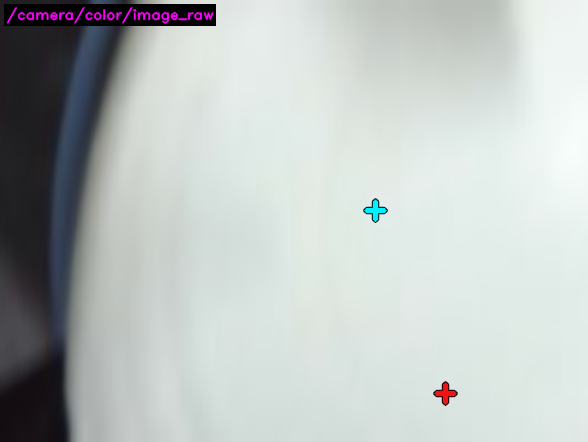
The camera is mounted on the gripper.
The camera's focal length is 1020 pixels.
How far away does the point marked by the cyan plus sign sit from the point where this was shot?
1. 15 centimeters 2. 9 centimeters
1

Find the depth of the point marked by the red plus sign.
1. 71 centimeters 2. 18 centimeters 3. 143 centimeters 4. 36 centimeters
2

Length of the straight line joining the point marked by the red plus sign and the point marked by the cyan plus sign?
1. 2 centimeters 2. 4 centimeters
2

